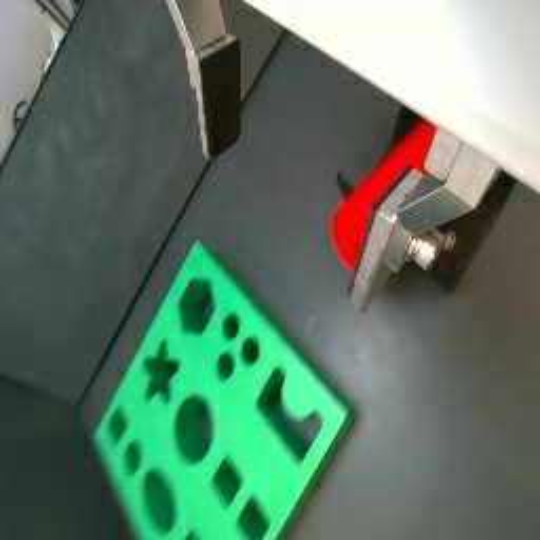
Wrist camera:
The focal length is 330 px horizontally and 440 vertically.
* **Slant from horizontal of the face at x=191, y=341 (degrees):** 0
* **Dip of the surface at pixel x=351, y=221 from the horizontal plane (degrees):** 55
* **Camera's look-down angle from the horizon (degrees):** 61
